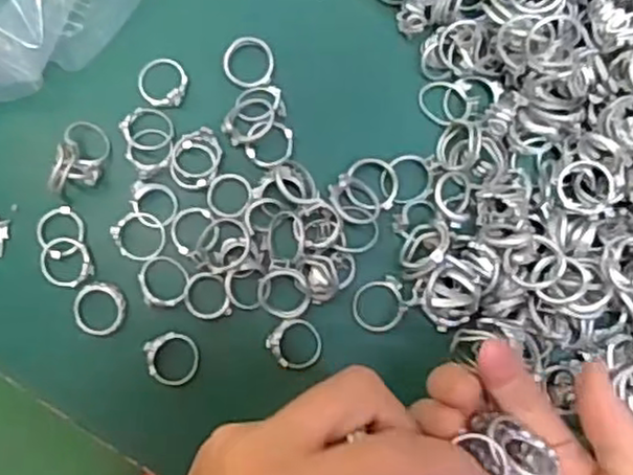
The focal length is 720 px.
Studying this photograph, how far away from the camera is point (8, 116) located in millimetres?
305

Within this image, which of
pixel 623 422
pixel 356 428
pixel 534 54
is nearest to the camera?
pixel 356 428

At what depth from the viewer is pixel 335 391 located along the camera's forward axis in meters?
0.23

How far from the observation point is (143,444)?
29.9 cm

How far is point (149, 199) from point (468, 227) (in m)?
0.14

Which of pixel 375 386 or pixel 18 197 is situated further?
pixel 18 197

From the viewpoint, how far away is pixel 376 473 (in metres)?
0.21

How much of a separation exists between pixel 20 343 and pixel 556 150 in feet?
0.79

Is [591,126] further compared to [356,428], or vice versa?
[591,126]

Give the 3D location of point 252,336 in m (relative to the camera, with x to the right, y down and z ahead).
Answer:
(-0.028, 0.042, 0.308)

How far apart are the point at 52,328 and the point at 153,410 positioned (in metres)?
0.06

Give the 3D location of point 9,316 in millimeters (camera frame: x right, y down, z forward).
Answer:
(-134, 35, 302)

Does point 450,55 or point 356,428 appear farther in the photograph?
point 450,55

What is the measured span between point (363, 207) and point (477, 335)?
0.223ft

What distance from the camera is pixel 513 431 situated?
26.7 centimetres

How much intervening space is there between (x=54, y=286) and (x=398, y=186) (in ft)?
0.50

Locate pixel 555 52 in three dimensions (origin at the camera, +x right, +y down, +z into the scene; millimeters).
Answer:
(92, -73, 299)

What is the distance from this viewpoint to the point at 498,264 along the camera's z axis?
29.6 centimetres

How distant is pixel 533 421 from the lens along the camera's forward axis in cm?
27.1

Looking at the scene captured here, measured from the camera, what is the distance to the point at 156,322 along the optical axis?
0.30 metres

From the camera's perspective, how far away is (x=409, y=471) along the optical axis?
215mm

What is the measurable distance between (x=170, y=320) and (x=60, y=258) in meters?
0.05

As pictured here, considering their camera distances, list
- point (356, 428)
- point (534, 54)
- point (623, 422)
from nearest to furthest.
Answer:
point (356, 428), point (623, 422), point (534, 54)
